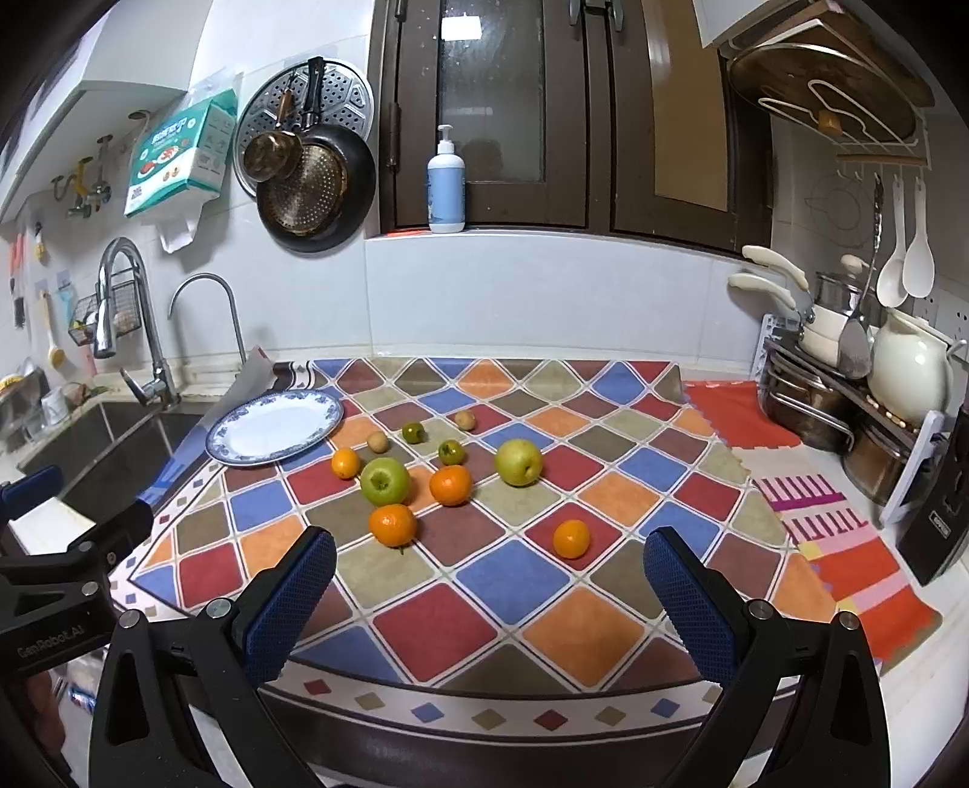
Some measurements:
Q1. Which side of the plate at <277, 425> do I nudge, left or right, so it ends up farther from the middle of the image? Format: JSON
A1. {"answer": "right"}

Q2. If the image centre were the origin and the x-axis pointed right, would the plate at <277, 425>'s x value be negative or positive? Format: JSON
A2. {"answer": "negative"}

